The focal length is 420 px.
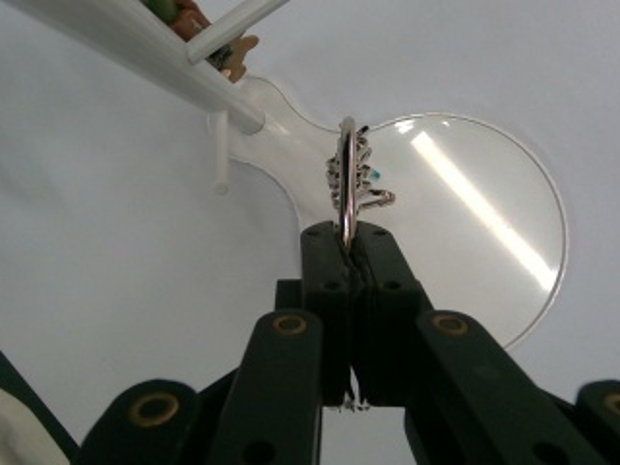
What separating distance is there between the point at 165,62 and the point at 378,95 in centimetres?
17.0

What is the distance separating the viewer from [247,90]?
281 millimetres

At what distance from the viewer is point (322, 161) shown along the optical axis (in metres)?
0.283

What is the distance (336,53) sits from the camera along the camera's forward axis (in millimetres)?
281

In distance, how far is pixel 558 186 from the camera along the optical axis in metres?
0.271

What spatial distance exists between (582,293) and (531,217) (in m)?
0.060

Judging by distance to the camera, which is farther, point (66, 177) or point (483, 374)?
point (66, 177)

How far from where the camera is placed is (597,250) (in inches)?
10.69

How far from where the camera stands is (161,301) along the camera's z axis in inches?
12.40

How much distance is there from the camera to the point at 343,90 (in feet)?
0.927

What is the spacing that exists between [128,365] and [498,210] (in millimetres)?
293

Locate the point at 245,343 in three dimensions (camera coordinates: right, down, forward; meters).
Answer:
(-0.048, 0.082, 0.309)

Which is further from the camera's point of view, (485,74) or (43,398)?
(43,398)

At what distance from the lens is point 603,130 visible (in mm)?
264

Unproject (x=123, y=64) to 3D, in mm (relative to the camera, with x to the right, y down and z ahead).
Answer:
(-59, -53, 133)

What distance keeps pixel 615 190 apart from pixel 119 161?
1.109ft

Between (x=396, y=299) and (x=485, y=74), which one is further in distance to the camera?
(x=485, y=74)
